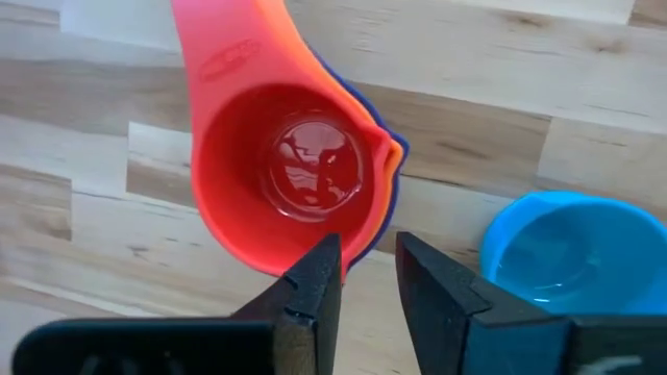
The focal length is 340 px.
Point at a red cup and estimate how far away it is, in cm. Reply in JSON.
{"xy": [290, 150], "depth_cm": 17.4}
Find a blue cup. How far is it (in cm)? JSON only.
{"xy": [573, 251], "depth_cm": 17.1}
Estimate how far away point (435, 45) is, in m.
0.166
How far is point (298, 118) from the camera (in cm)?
16.7
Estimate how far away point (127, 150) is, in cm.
20.6
